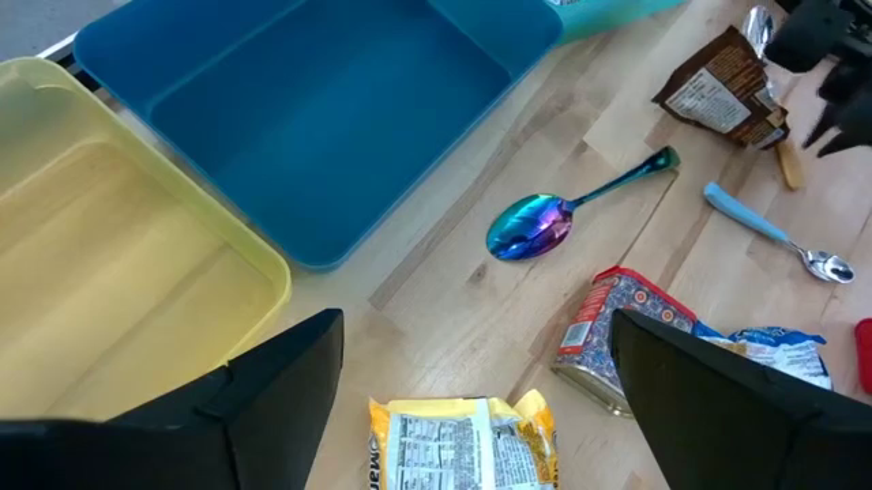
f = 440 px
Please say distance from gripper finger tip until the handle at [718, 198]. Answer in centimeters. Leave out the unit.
36.0

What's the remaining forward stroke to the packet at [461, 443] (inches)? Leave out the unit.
4.1

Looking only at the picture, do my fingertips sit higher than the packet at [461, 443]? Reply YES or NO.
YES.

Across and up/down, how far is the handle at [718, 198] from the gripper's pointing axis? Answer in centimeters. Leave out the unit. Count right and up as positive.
[23.0, -3.2]

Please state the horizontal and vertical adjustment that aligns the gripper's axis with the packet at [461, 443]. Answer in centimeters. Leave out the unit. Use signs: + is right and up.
[0.2, -13.7]

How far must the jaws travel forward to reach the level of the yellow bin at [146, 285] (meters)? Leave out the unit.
0.145

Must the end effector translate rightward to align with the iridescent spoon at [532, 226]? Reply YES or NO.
YES.

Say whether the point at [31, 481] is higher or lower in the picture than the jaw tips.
Lower.

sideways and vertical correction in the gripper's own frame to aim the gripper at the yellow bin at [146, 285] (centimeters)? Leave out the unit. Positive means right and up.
[-18.9, -5.6]

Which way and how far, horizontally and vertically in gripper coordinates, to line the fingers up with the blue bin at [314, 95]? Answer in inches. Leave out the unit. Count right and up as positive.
[-4.1, 2.0]

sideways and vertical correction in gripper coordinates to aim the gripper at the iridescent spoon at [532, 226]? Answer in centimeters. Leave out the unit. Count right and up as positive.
[5.6, -3.8]

